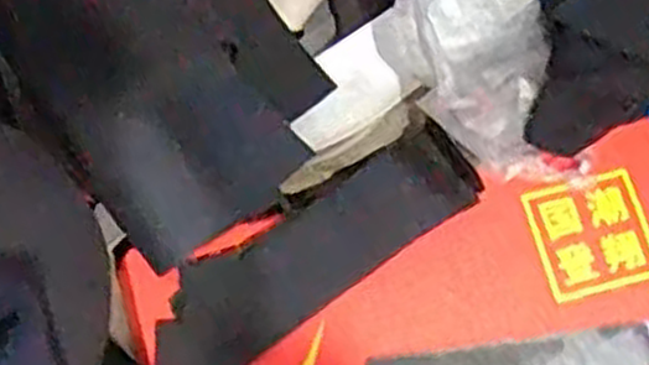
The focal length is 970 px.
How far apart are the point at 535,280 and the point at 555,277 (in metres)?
0.012

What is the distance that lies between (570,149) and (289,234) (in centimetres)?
16.4

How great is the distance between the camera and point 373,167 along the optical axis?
551 millimetres

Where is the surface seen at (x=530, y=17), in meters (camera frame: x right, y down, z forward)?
(0.110, -0.088, 0.524)

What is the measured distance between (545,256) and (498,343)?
0.182 feet

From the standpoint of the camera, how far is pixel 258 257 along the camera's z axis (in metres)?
0.543

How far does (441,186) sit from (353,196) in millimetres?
49

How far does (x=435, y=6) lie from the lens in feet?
1.632

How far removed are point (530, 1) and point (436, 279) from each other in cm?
15.8

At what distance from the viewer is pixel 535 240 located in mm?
553

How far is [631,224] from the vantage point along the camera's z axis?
0.561 meters

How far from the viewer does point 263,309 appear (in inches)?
21.10

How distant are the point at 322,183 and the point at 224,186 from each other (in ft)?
0.184

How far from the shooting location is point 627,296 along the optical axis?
55.3cm

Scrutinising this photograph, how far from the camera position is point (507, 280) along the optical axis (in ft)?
1.794

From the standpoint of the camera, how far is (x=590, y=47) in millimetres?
534

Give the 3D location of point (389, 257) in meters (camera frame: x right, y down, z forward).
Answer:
(0.035, 0.041, 0.539)

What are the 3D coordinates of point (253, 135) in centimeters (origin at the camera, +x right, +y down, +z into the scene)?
(-4.1, -2.7, 55.1)
